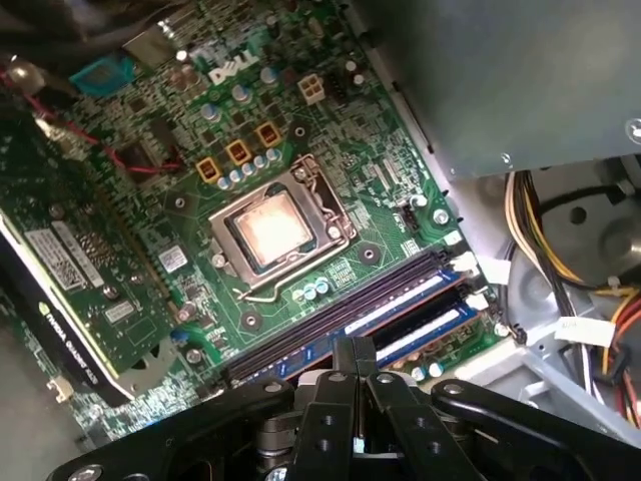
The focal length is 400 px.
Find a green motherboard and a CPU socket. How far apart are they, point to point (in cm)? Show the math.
Green motherboard: at (247, 182), depth ≈ 21.1 cm
CPU socket: at (290, 224), depth ≈ 21.0 cm
Gap in the image plane ≈ 3.2 cm
Depth gap = 21.1 - 21.0 = 0.1 cm
Distance = sqrt(gap in the image plane^2 + depth gap^2) = sqrt(3.2^2 + 0.1^2) = 3.2 cm
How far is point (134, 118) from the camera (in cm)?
21.0
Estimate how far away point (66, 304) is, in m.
0.147
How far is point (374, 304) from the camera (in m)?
0.213
